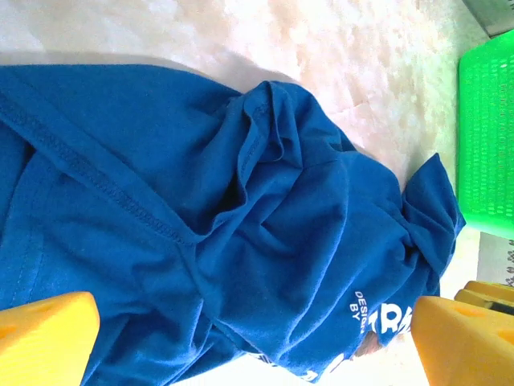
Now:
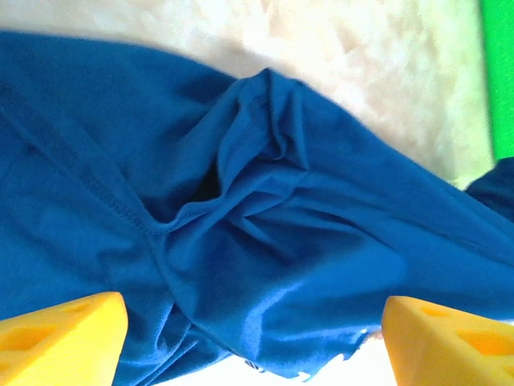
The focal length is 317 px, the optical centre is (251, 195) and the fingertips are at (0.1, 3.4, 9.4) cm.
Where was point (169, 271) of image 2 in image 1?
[201, 278]
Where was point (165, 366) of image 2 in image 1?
[189, 365]
